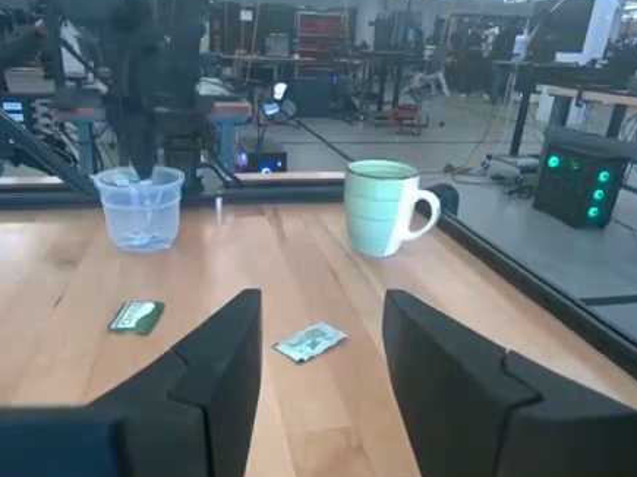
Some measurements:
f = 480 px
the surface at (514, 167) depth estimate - 429.8 cm
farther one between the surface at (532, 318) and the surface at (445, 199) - the surface at (445, 199)
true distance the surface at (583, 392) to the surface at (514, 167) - 458.6 cm
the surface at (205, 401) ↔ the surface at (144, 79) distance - 52.5 cm
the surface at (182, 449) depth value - 4.8 cm
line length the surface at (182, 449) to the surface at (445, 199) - 79.5 cm
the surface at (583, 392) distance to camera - 6.6 cm
